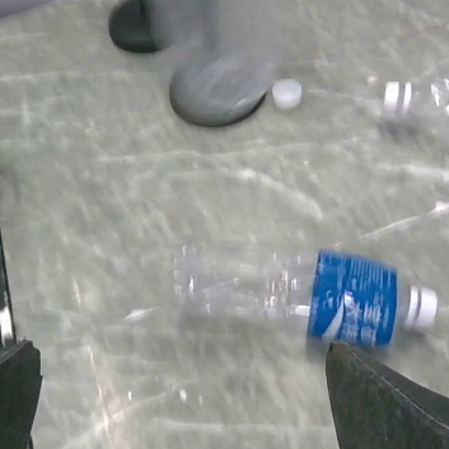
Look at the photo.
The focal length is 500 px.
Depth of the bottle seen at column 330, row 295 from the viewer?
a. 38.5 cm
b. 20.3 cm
a
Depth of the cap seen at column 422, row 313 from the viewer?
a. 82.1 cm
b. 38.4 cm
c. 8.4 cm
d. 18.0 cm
b
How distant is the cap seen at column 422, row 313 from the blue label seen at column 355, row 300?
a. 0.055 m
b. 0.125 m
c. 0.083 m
a
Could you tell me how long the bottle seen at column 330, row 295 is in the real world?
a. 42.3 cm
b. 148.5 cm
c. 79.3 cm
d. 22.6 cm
d
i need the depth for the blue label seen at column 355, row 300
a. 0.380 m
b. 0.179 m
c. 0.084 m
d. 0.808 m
a
